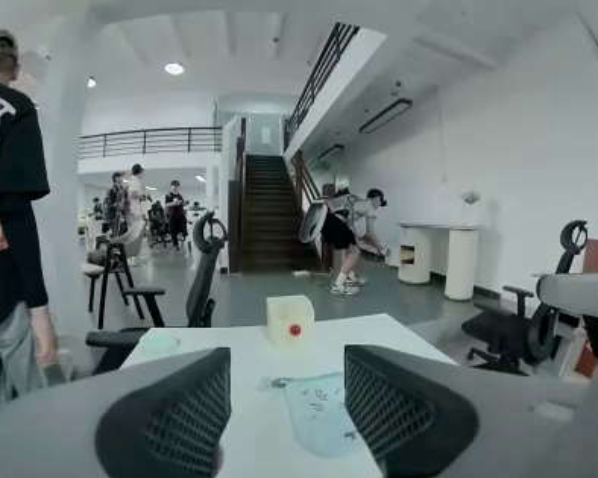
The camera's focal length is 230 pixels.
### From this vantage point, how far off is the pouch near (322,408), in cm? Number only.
35.4

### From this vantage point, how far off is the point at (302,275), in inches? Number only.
124.0

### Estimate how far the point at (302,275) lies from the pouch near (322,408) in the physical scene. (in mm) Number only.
2803

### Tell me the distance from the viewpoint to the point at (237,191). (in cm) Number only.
308.9

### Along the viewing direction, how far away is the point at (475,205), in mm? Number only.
2215

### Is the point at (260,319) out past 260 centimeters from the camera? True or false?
false

